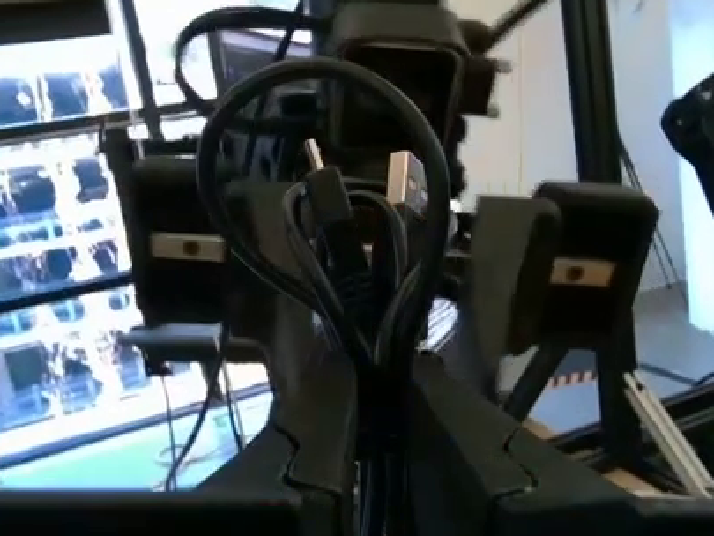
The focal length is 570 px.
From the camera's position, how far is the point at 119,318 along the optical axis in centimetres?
301.0

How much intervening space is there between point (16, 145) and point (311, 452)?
3272 millimetres

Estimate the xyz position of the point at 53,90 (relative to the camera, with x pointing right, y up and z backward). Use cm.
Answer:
(-153.4, 89.5, -279.2)

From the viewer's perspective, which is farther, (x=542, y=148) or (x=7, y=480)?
(x=542, y=148)

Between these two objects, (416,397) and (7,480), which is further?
(7,480)

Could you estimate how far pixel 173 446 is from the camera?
9.082ft

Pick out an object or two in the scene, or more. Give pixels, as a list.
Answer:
- silver plug (404, 180)

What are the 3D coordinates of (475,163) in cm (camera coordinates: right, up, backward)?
(68.3, 61.1, -339.8)

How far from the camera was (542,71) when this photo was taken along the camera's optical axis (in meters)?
3.468

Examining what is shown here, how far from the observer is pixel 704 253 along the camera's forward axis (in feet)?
10.380

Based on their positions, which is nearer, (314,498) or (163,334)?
(314,498)

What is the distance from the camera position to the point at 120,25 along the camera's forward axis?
282.6 centimetres

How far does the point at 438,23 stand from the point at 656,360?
3063 millimetres

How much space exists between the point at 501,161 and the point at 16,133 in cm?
264.9

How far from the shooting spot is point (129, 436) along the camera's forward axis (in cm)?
294.6

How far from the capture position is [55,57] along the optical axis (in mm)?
2778

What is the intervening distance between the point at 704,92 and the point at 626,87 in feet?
10.026

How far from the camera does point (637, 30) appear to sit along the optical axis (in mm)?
3261
